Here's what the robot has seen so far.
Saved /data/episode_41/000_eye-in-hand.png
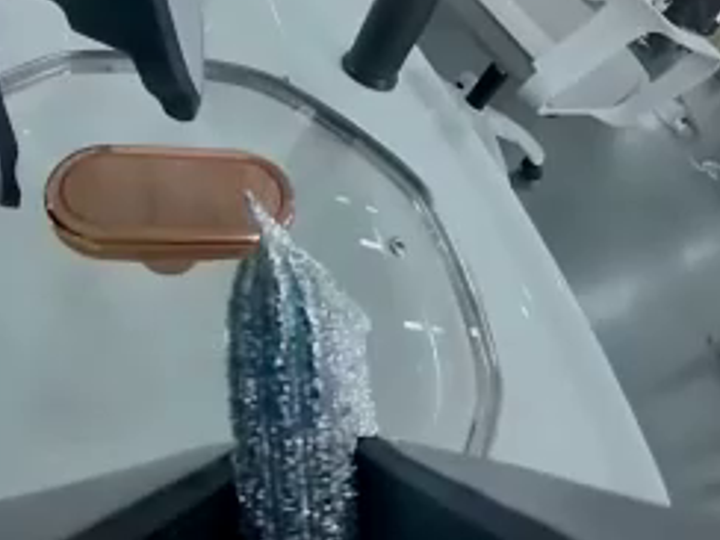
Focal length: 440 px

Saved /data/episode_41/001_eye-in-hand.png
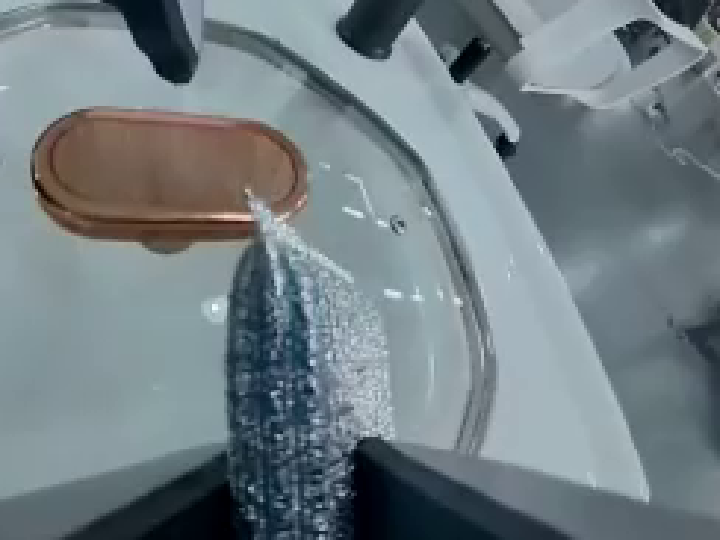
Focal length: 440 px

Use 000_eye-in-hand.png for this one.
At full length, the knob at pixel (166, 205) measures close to 74 millimeters.
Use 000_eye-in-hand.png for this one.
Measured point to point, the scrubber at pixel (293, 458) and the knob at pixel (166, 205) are 79 millimeters apart.
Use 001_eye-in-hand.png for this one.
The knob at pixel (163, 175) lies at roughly 111 millimeters from the camera.
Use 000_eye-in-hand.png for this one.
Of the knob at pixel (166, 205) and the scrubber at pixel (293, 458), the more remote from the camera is the knob.
